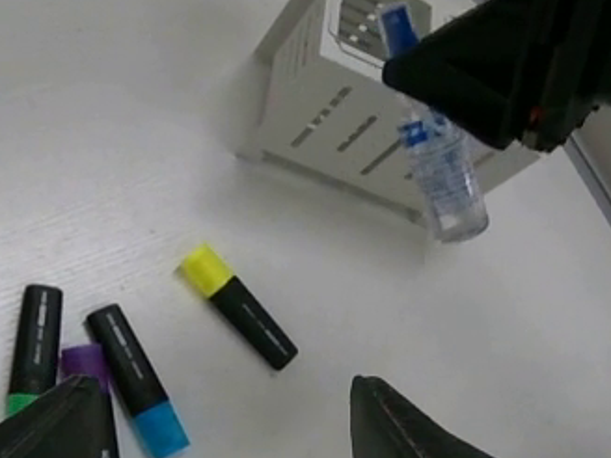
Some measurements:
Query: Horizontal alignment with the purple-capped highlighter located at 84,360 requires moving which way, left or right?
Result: left
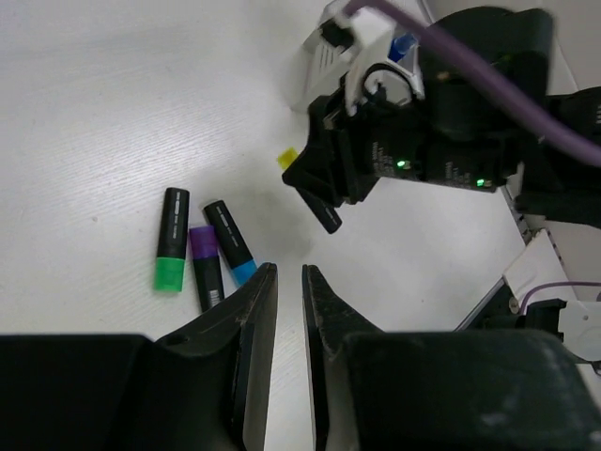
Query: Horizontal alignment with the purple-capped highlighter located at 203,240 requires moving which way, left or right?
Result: left
